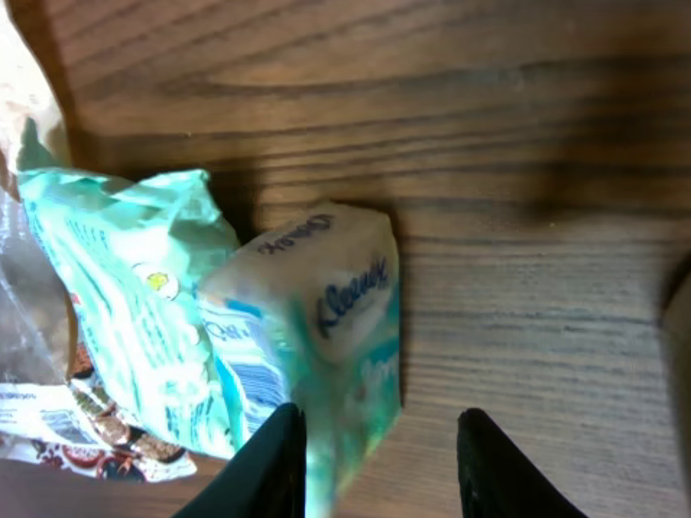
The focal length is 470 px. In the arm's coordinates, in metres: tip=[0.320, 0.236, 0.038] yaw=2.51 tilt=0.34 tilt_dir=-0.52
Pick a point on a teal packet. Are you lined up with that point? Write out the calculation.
Teal packet: pixel (136, 238)
Spot straight below the gripper: (450, 310)
Offset right in the image ≈ -0.069 m
Offset up in the image ≈ 0.027 m
Image right, in the arm's axes = (cos(yaw), sin(yaw)) = (cos(2.51), sin(2.51)) = (-0.807, 0.590)
Image up, in the arm's axes = (-sin(yaw), cos(yaw)) = (-0.590, -0.807)
Move = offset right * image right + offset up * image up = -0.069 * (-0.807, 0.590) + 0.027 * (-0.590, -0.807) = (0.040, -0.062) m
Target = tip + move = (0.320, 0.236) + (0.040, -0.062) = (0.360, 0.174) m
Distance to move = sqrt(0.040^2 + (-0.062)^2) = 0.074 m
Lined up (within 0.02 m)? 0.074 >= 0.02, so no
